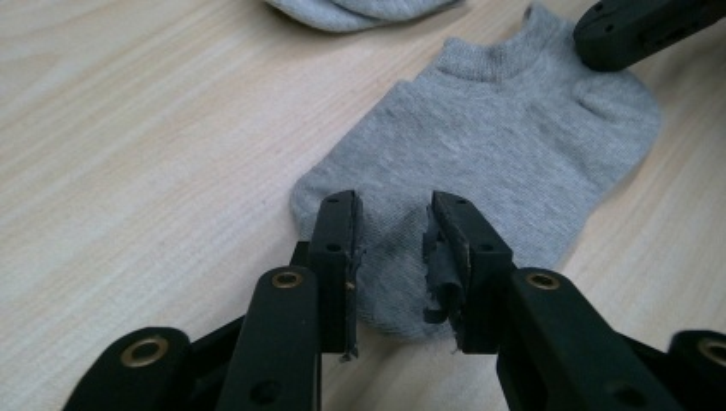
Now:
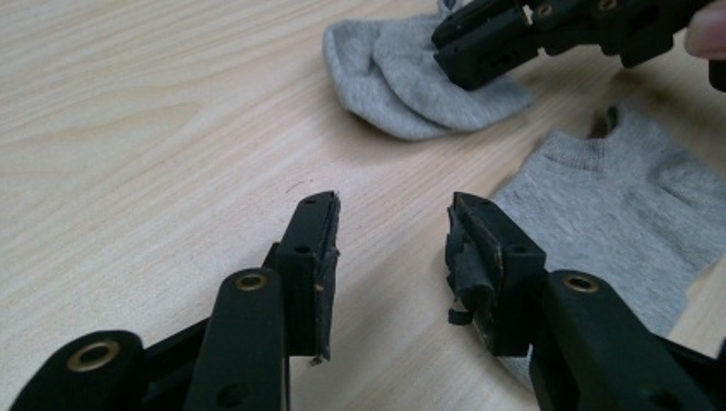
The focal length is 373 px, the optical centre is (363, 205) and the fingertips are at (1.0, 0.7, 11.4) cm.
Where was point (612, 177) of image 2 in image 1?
[513, 88]
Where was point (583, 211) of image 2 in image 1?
[472, 126]
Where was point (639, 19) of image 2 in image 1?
out of view
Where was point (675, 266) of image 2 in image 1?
[578, 186]
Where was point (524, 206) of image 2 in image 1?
[400, 124]
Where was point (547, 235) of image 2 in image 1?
[427, 155]
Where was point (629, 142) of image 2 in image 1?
[538, 49]
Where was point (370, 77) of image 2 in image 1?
out of view
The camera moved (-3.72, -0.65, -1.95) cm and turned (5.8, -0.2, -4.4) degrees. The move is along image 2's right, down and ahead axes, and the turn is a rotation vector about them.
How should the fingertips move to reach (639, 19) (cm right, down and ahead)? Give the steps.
Match in image 1: out of view, so can't triangulate
Depth: about 14.8 cm
Right of the camera: about 11.1 cm
Down from the camera: about -7.5 cm
From the fingertips = (right, down, depth) - fingertips = (11.1, -7.5, 14.8) - (1.0, 0.7, 11.4) = (10.1, -8.2, 3.4) cm
Between the fingers? no
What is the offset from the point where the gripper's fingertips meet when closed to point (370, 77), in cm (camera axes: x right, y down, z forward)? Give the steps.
Match in image 1: out of view, so can't triangulate
Depth: about 17.3 cm
Right of the camera = (x - centre x) * depth / focal length = (370 - 363) * 17.3 / 373 = 0.3 cm
Down from the camera = (y - centre y) * depth / focal length = (77 - 205) * 17.3 / 373 = -5.9 cm
From the fingertips = (right, down, depth) - fingertips = (0.3, -5.9, 17.3) - (1.0, 0.7, 11.4) = (-0.7, -6.6, 5.9) cm
Between the fingers? no
